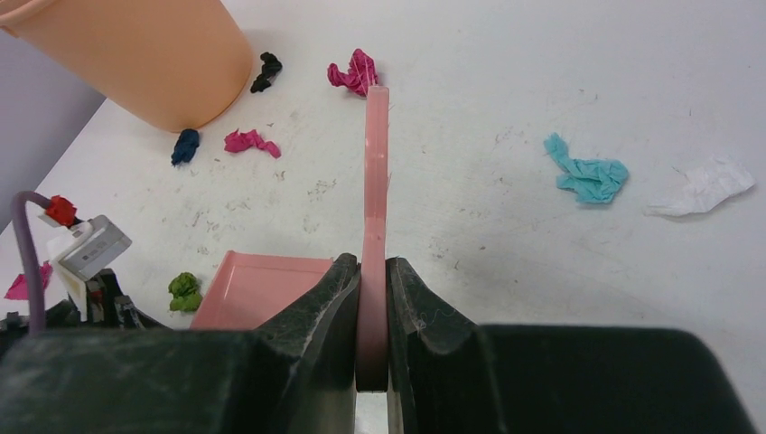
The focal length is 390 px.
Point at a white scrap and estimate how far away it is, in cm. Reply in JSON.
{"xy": [719, 180], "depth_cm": 31.5}
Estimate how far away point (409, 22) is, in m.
0.55
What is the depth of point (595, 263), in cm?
32.5
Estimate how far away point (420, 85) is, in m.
0.48
